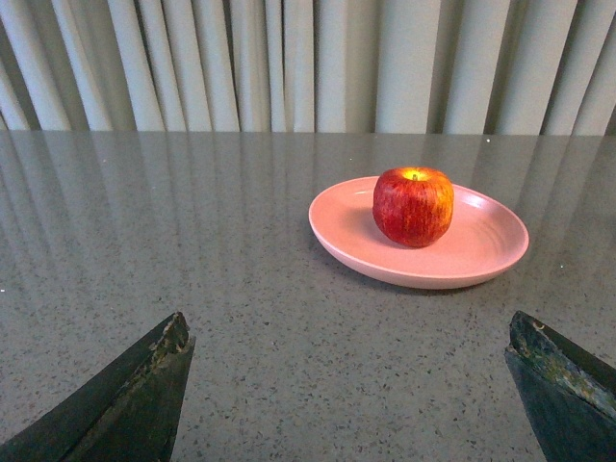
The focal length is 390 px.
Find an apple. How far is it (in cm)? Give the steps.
Location: (412, 204)
Edges: (372, 207), (453, 207)
Span in the image = 453 - 372 = 81 px
Physical span ≈ 6.8 cm
Distance = focal length * physical span / span in the image = 390 * 6.8 / 81 = 32.7 cm
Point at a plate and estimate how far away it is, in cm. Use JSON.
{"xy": [480, 259], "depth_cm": 33.1}
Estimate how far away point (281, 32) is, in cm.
63.3
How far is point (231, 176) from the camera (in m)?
0.520
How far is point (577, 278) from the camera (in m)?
0.319
